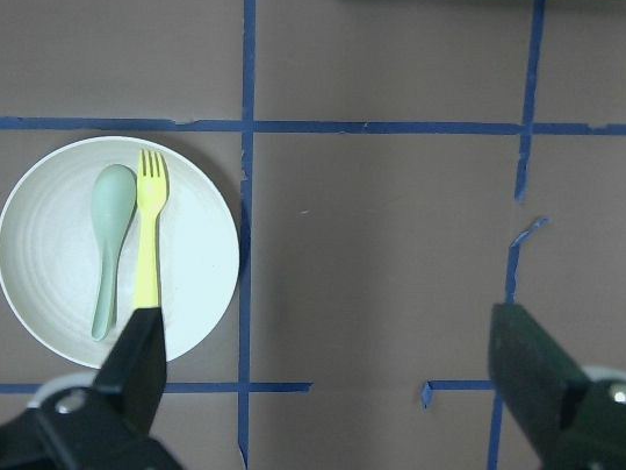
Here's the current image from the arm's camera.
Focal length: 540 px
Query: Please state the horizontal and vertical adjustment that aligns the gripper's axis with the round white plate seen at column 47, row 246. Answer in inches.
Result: It's 8.7 inches to the left and 2.8 inches down in the gripper's frame.
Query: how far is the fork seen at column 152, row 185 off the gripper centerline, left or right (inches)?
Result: Probably 5.0 inches to the left.
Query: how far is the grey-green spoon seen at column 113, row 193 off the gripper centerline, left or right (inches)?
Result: Probably 6.3 inches to the left.
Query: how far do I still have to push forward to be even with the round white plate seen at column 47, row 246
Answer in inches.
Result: 11.2 inches ahead.
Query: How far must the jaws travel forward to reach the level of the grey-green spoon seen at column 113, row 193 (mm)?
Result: Roughly 279 millimeters.
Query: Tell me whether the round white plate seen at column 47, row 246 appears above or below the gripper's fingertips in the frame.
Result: The round white plate seen at column 47, row 246 appears above the gripper's fingertips in the frame.
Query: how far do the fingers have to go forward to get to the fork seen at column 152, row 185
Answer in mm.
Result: About 282 millimeters.
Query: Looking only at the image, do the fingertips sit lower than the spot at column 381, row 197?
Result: Yes.
